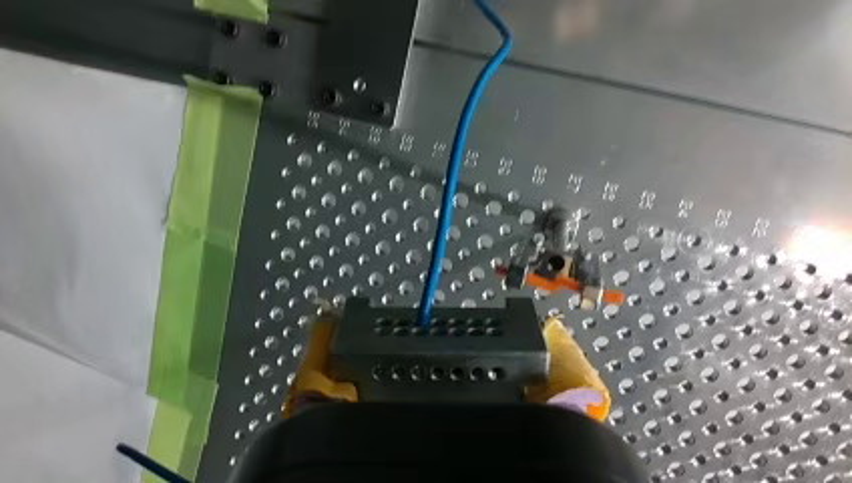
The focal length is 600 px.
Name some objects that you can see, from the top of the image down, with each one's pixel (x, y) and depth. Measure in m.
black metal bracket: [348, 59]; 0.352 m
green tape: [220, 129]; 0.379 m

